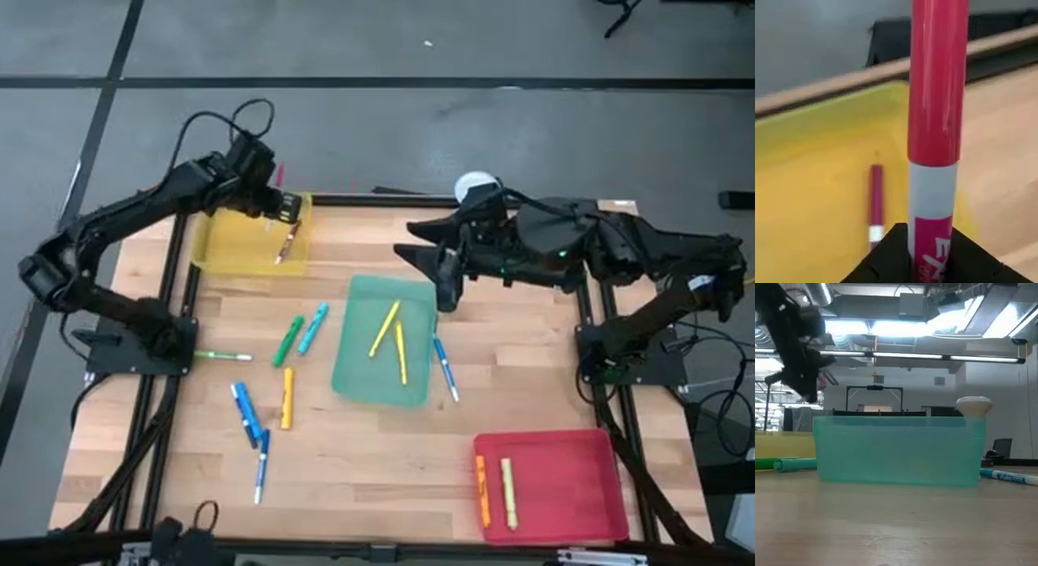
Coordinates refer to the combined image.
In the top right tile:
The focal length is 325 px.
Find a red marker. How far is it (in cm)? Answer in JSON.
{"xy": [937, 119], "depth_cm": 6.7}
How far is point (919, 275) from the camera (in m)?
0.078
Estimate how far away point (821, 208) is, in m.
0.241
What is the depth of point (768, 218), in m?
0.232
